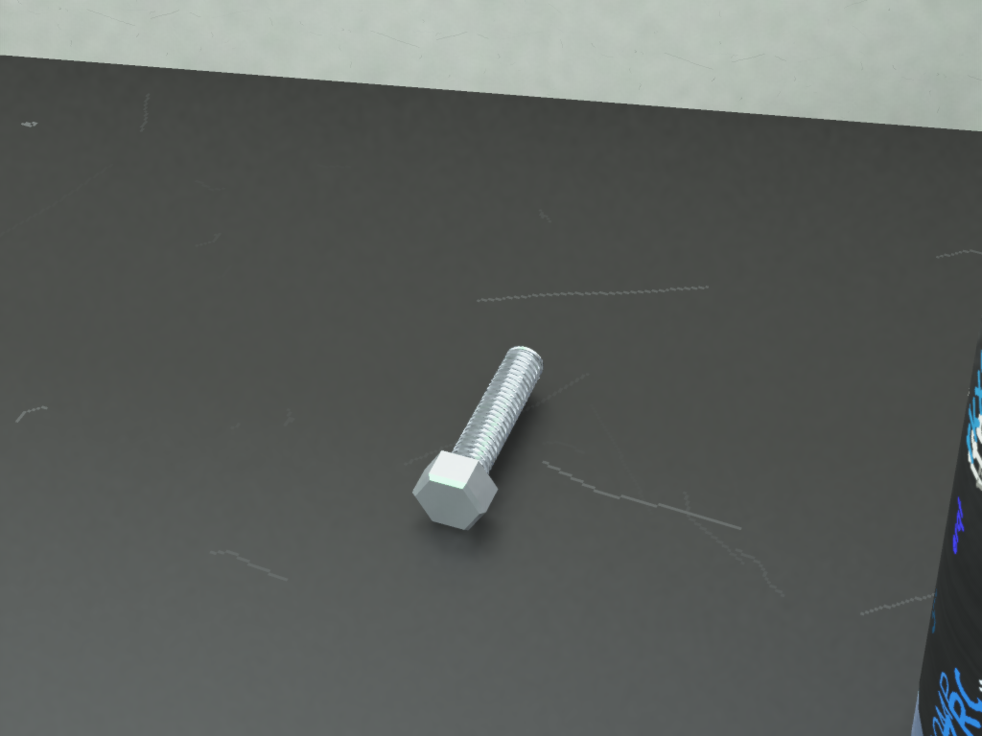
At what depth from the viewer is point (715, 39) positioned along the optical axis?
495mm

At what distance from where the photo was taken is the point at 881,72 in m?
0.494

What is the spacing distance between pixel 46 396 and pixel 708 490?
0.425 feet

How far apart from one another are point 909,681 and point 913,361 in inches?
3.14

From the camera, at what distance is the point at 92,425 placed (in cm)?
44.1

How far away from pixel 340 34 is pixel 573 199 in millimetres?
68

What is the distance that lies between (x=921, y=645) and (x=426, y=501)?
0.300 ft

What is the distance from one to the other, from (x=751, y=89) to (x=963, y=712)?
194mm

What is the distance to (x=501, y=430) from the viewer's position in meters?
0.426

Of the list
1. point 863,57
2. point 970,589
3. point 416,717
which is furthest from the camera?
point 863,57

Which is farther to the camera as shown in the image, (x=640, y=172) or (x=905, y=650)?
(x=640, y=172)

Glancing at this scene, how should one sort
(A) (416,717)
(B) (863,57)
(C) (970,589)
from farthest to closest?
(B) (863,57) > (A) (416,717) > (C) (970,589)

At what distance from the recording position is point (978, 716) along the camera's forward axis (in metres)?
0.340

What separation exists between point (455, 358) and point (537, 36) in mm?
88

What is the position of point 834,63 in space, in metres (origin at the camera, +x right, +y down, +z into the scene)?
(0.074, -0.065, 0.494)

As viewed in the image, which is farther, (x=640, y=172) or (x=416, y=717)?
(x=640, y=172)

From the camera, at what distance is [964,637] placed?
13.26 inches

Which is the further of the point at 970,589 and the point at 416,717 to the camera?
the point at 416,717

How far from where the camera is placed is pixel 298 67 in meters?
0.518

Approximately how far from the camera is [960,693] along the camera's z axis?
0.344 meters

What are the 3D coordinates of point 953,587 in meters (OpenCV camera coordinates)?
(0.068, 0.032, 0.338)

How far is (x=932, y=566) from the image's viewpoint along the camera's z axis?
1.346ft

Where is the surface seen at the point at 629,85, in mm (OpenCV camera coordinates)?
(31, -62, 507)
